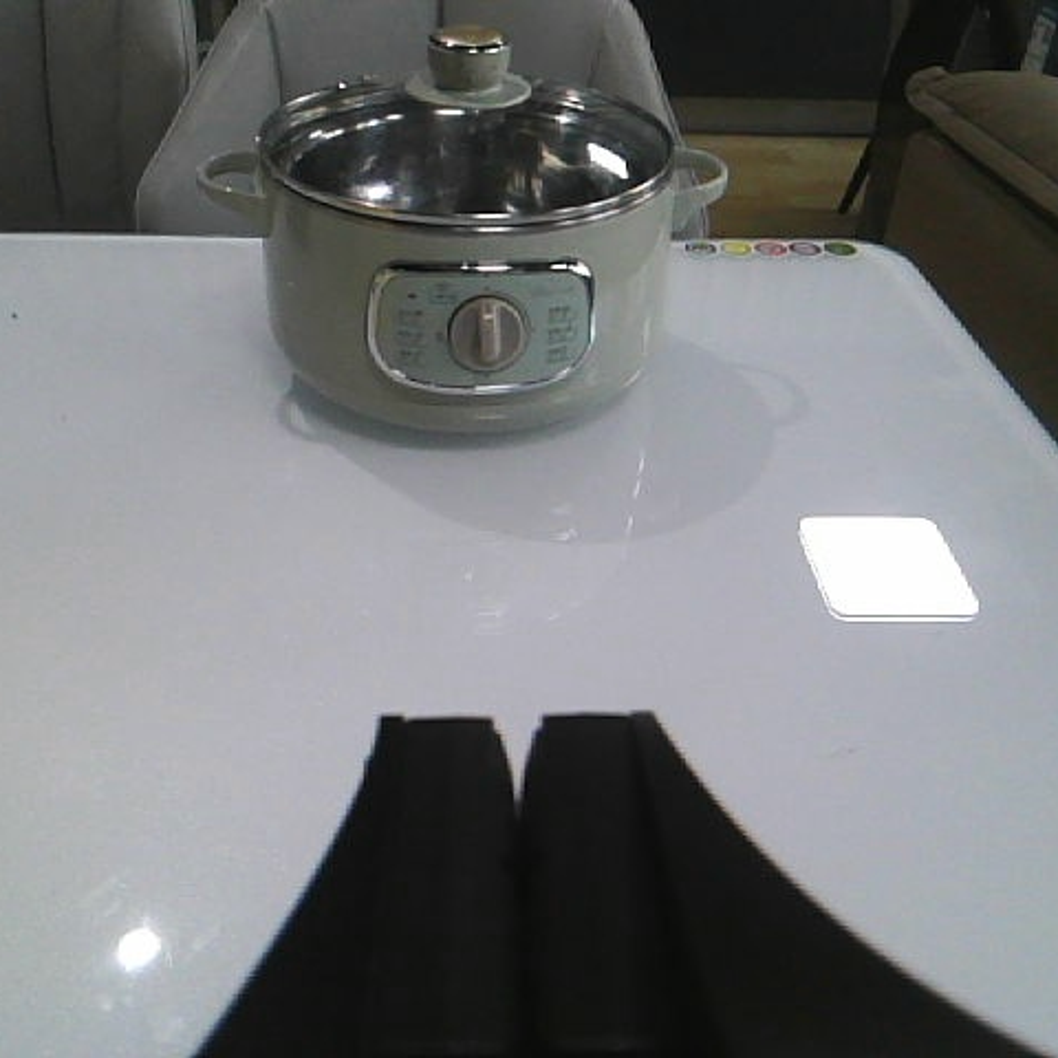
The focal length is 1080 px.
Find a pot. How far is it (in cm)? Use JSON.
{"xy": [466, 221], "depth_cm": 53.7}
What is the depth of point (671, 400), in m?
0.683
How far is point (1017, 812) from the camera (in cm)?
44.0
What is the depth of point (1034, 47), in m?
1.654
